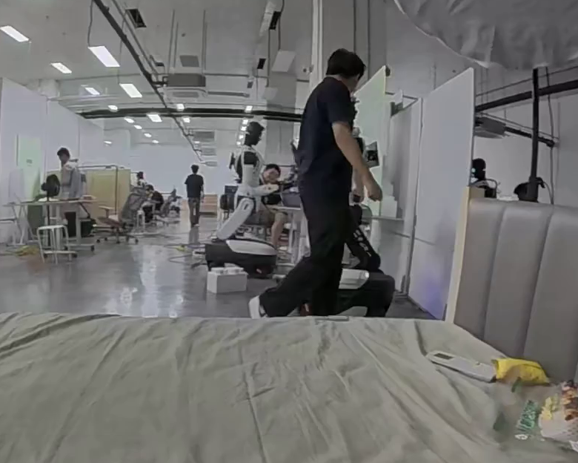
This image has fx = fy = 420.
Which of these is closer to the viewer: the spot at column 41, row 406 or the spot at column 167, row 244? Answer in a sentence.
The spot at column 41, row 406 is closer.
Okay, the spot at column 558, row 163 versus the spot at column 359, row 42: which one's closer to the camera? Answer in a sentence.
The nearer one is the spot at column 359, row 42.
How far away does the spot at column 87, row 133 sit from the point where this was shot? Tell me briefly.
Looks like 22.6 feet.
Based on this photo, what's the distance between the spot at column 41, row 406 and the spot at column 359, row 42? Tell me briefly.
21.4 feet
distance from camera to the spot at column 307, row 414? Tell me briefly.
1.8 feet from the camera.
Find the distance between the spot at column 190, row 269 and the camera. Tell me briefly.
Looks like 14.8 feet.
